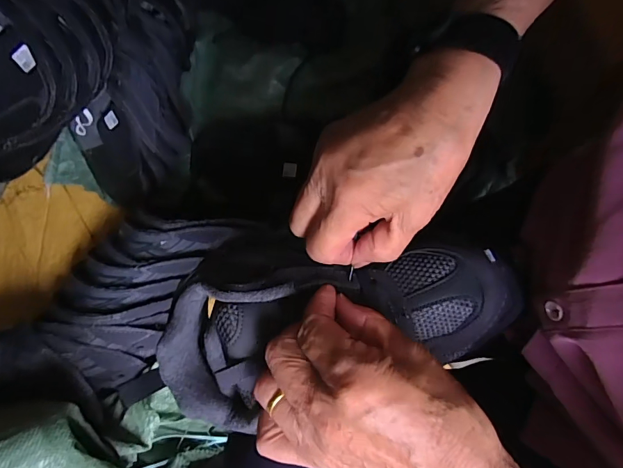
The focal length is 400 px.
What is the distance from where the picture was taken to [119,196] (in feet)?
2.639

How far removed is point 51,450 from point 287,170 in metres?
0.556

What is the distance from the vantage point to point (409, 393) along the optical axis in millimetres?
196

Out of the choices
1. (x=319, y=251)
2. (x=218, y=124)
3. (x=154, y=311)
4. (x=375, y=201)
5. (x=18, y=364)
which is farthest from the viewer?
(x=218, y=124)

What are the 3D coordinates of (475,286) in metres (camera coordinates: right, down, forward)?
(0.114, 0.036, 0.278)

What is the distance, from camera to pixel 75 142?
81.3 cm

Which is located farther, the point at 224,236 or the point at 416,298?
the point at 224,236

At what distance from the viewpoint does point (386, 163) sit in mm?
217

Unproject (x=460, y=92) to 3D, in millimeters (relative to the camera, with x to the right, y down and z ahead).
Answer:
(80, -76, 217)

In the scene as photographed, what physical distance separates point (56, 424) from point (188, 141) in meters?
0.509

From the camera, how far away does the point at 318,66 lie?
0.862 metres

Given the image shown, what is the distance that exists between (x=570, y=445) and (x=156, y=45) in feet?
2.587

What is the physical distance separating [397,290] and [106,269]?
1.653 ft

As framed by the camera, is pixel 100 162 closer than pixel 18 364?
No

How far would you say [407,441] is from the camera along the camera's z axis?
0.632 feet

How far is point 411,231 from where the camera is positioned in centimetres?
24.4

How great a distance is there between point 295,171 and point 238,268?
21.32 inches

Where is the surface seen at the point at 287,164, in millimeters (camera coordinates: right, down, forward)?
(-47, -136, 796)

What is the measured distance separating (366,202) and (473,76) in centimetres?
9.0

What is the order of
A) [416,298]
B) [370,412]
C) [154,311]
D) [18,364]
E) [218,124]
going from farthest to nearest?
1. [218,124]
2. [154,311]
3. [18,364]
4. [416,298]
5. [370,412]

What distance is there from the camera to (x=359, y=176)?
0.218m

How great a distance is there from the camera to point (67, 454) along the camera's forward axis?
1.451 feet

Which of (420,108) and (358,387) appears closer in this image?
(358,387)
